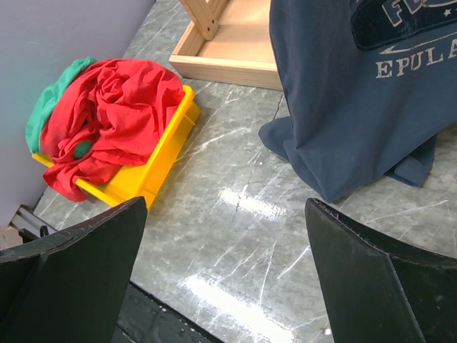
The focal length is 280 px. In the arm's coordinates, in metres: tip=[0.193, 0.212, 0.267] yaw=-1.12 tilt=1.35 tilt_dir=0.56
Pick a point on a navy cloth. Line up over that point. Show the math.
Navy cloth: pixel (367, 67)
Spot straight below the gripper: (320, 263)
Gap right in the image ~ 0.098 m
Gap up in the image ~ 0.184 m
Image right, in the arm's axes = (cos(yaw), sin(yaw)) = (cos(-1.12), sin(-1.12)) = (0.436, -0.900)
Image up, in the arm's axes = (-sin(yaw), cos(yaw)) = (0.900, 0.436)
Move = gap right * image right + gap up * image up = 0.098 * (0.436, -0.900) + 0.184 * (0.900, 0.436) = (0.208, -0.008) m
Goal = tip + move = (0.193, 0.212) + (0.208, -0.008) = (0.401, 0.204) m
Length of the move = sqrt(0.208**2 + (-0.008)**2) = 0.208 m
Lined up before moving (within 0.02 m)? 0.208 >= 0.02, so no
